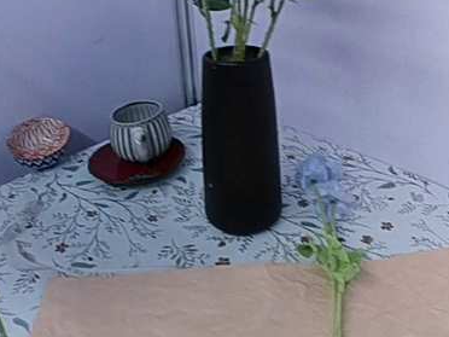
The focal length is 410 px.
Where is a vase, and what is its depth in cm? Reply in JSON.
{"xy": [242, 141], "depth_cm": 43.5}
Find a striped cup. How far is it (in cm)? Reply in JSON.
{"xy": [143, 131], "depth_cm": 60.2}
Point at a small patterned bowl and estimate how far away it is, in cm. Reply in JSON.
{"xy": [40, 139], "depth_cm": 71.2}
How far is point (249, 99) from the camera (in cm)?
41.7
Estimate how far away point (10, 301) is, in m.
0.414
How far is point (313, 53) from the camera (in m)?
0.644
